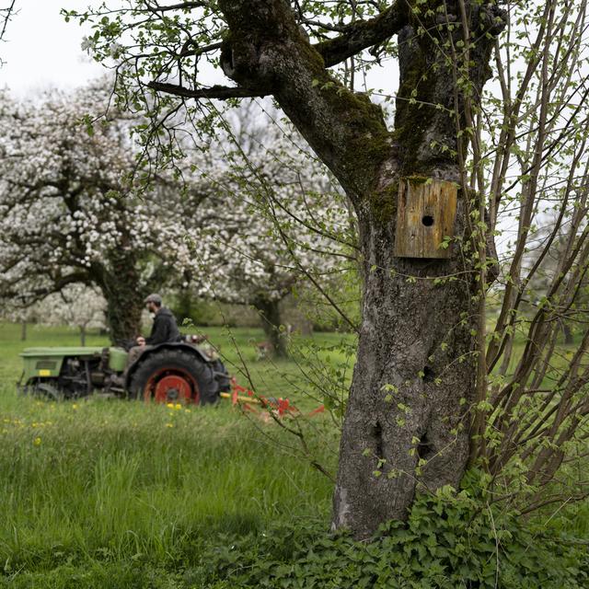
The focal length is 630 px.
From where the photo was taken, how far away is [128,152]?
14.5 m

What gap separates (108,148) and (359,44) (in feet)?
37.3

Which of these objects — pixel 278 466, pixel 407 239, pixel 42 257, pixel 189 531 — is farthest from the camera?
pixel 42 257

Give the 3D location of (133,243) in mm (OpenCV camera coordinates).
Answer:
(-3628, -1154, 14258)

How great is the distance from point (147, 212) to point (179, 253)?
5.40 ft

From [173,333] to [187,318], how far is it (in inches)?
224

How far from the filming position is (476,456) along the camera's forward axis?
358 centimetres

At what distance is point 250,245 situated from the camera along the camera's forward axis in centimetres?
1609

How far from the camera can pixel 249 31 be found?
136 inches

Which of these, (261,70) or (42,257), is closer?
(261,70)

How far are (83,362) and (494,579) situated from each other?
24.9 ft

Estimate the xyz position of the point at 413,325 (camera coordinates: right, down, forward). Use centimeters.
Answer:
(64, 17, 338)

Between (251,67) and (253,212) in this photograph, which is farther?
(253,212)

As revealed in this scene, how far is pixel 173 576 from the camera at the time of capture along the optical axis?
11.8 feet

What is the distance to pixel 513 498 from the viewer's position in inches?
132

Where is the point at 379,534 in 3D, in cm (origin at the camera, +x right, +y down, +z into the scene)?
(46, 130, 343)

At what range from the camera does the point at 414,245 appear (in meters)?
3.30

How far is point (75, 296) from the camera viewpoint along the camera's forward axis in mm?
24875

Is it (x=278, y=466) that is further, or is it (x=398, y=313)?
(x=278, y=466)

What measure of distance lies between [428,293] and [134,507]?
8.11ft

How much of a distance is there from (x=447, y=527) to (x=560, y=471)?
1210 mm

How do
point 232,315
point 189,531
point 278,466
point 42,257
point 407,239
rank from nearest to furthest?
1. point 407,239
2. point 189,531
3. point 278,466
4. point 42,257
5. point 232,315

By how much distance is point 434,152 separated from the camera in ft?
11.1
